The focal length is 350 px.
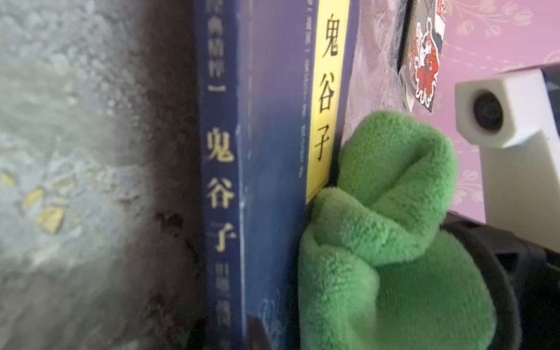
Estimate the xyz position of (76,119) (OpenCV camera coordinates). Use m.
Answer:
(-0.036, -0.009, 0.058)

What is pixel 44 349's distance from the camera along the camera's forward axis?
2.41 inches

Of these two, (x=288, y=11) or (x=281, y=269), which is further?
(x=281, y=269)

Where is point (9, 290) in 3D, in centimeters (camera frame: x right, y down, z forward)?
(-4.4, 1.8, 5.3)

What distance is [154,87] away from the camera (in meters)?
0.073

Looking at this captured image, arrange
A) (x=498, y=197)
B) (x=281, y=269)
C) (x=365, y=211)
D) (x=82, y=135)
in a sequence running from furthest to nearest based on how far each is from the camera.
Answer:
1. (x=498, y=197)
2. (x=365, y=211)
3. (x=281, y=269)
4. (x=82, y=135)

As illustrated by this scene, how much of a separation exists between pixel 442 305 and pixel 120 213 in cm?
11.7

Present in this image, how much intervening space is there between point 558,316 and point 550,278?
15mm

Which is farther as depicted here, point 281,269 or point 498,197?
point 498,197

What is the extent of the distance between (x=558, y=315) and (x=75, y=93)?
19.3 centimetres

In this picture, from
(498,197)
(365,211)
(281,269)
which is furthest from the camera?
(498,197)

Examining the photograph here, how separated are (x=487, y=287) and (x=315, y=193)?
0.066 metres

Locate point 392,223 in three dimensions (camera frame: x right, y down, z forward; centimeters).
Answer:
(4.2, 1.7, 14.6)

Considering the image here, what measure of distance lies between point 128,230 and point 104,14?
0.139 feet

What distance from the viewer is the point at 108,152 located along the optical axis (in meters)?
0.066

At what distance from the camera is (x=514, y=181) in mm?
197

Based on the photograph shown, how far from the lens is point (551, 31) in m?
0.580

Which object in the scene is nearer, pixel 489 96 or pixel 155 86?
pixel 155 86

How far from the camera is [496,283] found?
0.457 feet

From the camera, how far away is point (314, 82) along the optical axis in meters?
0.130

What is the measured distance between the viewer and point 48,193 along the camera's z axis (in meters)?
0.056

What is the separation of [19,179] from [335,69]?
0.130m

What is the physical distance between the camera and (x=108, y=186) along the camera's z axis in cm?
6.7
